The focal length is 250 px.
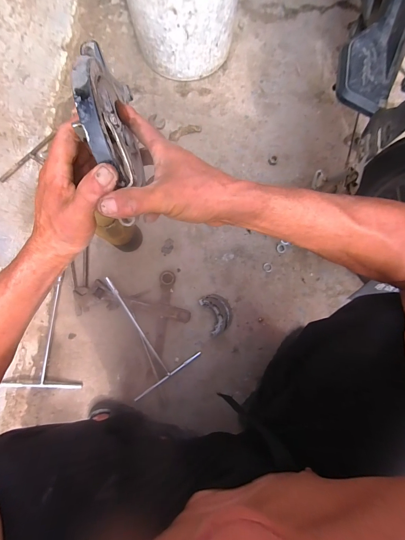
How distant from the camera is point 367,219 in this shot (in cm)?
24.7

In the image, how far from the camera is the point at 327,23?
31.22 inches

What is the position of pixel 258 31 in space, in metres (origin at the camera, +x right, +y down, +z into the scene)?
(0.170, -0.723, 0.772)

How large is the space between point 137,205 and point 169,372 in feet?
1.710

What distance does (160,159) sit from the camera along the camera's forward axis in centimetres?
24.6

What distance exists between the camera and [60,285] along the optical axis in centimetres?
65.7

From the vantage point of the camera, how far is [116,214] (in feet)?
0.749

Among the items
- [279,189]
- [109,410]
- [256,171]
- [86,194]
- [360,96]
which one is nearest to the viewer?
[86,194]

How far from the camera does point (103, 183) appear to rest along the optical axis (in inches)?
8.67

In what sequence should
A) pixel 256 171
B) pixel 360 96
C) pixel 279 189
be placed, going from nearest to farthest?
pixel 279 189, pixel 360 96, pixel 256 171

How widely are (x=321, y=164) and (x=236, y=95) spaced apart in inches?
12.69

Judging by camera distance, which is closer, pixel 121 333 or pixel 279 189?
pixel 279 189

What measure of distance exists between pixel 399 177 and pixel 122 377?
2.530 feet

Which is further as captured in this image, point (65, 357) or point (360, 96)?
point (65, 357)

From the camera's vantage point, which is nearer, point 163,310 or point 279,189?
point 279,189

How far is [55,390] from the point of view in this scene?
0.633 meters

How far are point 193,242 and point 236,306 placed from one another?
206mm

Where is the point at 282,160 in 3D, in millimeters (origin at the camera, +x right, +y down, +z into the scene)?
(230, -316, 732)

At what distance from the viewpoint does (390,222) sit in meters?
0.245

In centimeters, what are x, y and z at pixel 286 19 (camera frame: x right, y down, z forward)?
(25.7, -76.6, 77.9)

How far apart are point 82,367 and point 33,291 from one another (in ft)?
1.485

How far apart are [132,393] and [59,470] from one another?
1.279 feet

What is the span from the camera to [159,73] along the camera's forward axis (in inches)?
29.15
